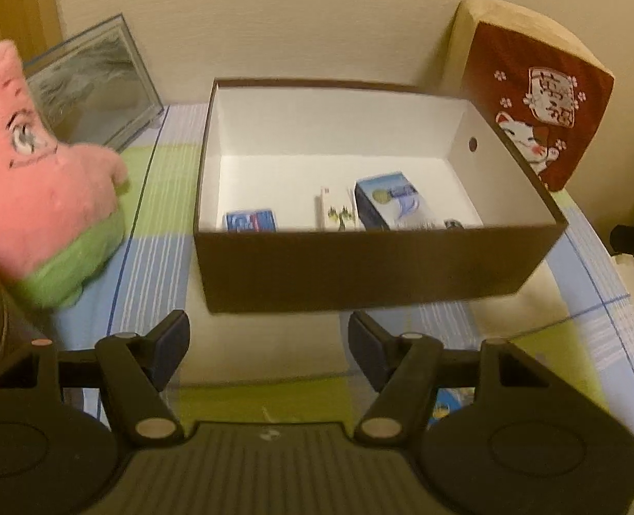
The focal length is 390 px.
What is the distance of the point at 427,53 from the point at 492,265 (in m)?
0.433

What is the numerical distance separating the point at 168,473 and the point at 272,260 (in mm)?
242

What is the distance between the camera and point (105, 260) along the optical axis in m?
0.347

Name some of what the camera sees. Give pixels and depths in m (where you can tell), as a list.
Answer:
- pink star plush (37, 186): 0.243 m
- red cat cushion (538, 119): 0.466 m
- small blue box (251, 221)
- brown box (373, 269): 0.317 m
- larger blue-and-white box (393, 202): 0.417 m
- black cable (453, 222)

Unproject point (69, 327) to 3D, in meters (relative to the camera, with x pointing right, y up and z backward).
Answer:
(-0.235, -0.072, -0.313)

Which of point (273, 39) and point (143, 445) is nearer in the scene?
point (143, 445)

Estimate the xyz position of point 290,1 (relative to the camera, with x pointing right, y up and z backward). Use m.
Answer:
(-0.029, 0.376, -0.480)

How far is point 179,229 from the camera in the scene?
1.336 ft

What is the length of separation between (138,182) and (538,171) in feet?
1.902

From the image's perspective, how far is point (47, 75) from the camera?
33.2 centimetres

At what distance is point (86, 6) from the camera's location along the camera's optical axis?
39.7 cm

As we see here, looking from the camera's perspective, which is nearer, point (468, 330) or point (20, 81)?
point (20, 81)

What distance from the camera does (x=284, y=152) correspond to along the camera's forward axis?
503 millimetres

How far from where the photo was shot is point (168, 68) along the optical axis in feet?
1.695

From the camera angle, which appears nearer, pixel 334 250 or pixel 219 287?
pixel 334 250

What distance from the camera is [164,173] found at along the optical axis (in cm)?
46.0

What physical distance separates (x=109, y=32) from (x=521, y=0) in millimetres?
694

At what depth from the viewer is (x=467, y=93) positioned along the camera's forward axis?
1.532ft
